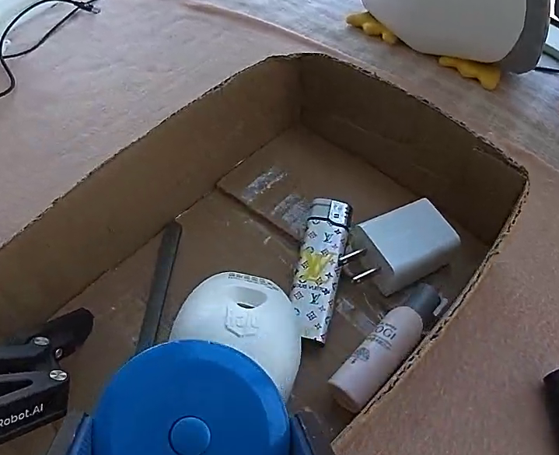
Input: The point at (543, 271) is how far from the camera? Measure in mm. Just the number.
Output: 264
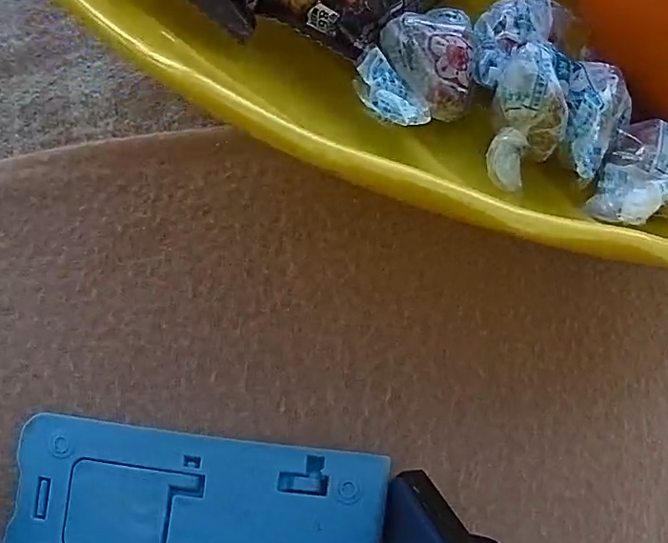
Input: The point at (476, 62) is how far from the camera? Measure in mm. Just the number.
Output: 138
